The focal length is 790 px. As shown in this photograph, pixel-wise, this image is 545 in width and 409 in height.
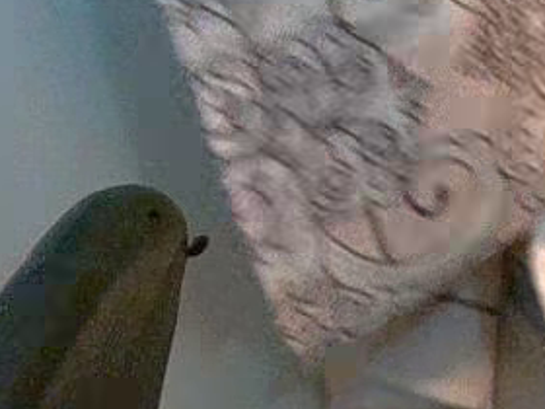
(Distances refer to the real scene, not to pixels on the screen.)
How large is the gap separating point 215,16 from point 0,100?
214 mm

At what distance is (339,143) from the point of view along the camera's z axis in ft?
0.983

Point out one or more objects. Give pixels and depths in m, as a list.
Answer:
- grey-patterned cloth (390, 63): 0.284 m

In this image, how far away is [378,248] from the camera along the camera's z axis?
0.310m

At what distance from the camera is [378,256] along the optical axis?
312 mm

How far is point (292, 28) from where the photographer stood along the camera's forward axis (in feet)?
0.953

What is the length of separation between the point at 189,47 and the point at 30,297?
0.798 ft

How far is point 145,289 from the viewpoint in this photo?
0.285 ft

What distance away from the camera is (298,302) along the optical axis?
1.060 feet

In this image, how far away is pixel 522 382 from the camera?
0.379 meters

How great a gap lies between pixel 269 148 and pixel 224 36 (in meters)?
0.046

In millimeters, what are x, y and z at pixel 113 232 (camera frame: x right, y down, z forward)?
(-17, 3, 89)

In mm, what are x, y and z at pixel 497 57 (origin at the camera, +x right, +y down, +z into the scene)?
(85, -56, 291)

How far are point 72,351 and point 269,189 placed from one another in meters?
0.244

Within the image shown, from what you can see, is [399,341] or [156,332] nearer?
[156,332]

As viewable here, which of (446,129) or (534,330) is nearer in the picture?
(446,129)

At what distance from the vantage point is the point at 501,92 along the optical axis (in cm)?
29.3

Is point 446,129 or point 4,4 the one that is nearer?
point 446,129
